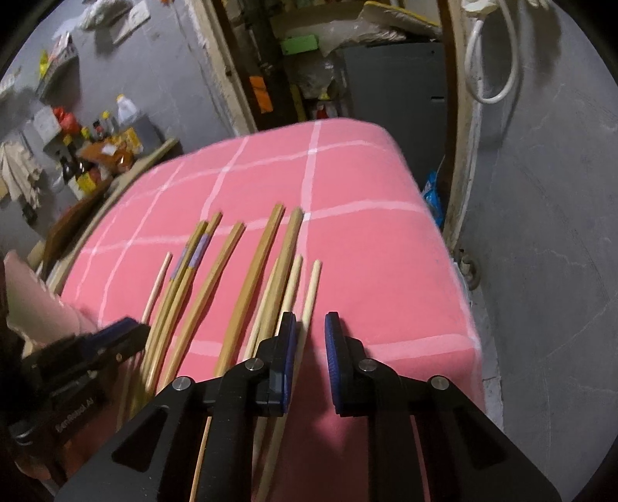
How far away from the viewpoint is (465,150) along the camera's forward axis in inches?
23.46

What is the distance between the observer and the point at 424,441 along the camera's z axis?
0.049m

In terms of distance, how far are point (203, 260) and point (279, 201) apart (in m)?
0.081

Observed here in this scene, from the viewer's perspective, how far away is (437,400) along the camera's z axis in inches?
2.16

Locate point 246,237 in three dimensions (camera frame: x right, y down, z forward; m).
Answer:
(-0.048, -0.016, 0.185)

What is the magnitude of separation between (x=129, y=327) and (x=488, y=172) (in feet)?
3.122

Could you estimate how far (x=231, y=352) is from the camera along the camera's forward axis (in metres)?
0.125

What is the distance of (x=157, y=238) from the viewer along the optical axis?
0.717 ft

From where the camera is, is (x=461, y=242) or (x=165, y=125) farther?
(x=461, y=242)

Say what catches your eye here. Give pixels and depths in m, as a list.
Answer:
- thin stick [311, 293]: 0.139 m

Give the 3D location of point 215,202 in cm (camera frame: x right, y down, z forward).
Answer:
(-9.4, -5.8, 22.9)

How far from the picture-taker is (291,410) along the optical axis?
10.1cm

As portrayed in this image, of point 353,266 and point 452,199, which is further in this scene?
point 452,199

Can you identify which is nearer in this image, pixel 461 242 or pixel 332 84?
pixel 461 242

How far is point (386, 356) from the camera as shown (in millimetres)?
107

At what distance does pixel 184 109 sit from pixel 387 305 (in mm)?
787

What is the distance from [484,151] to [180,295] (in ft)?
2.855

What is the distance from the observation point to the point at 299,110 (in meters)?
1.389
